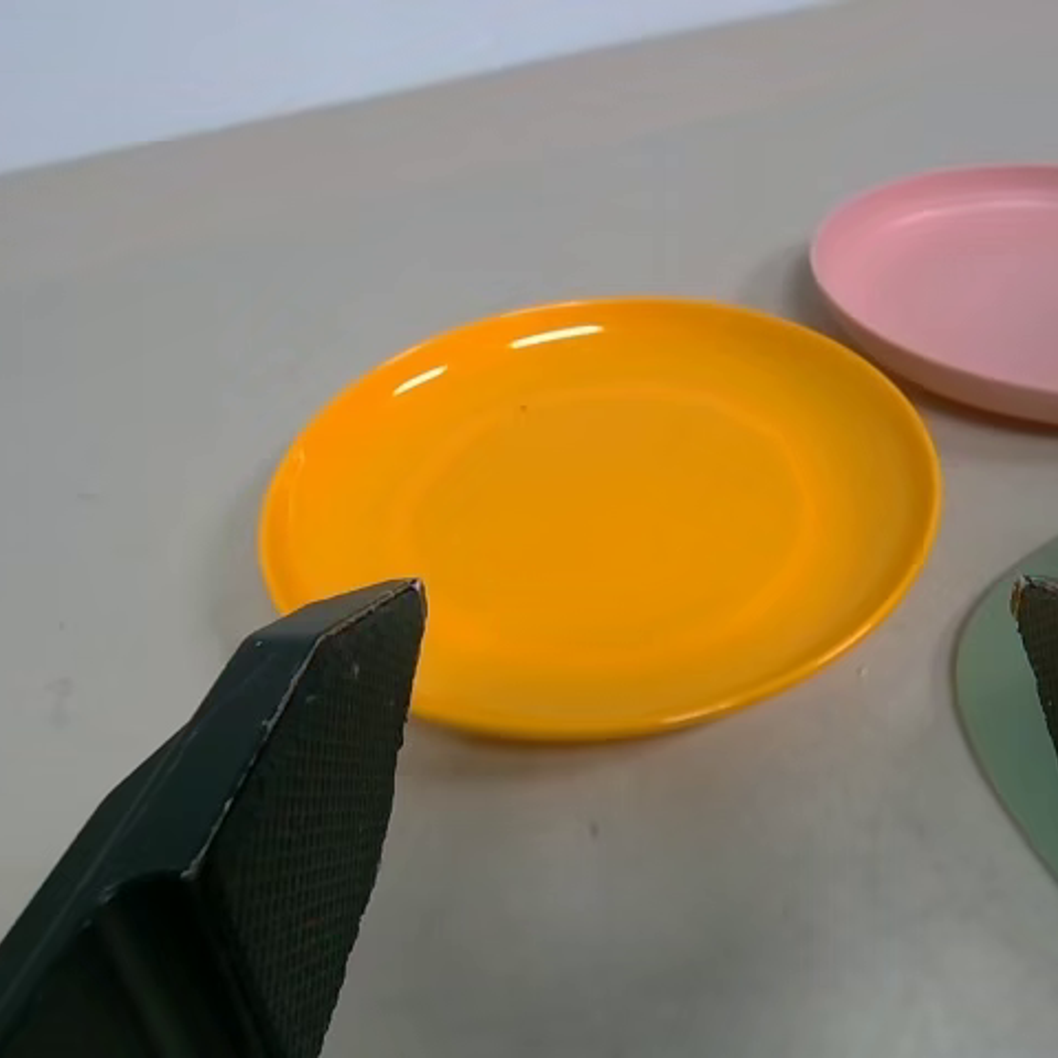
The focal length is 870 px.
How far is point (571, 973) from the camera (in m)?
0.165
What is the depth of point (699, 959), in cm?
16.7
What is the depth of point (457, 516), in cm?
26.6
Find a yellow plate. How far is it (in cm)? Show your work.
Location: (653, 505)
Edge pixels: (263, 519), (935, 519)
Apparent size = 935 − 263 = 672 px
Real size ≈ 19.1 cm
Distance from the camera = focal length × real size / apparent size = 870 × 19.1 / 672 = 24.7 cm
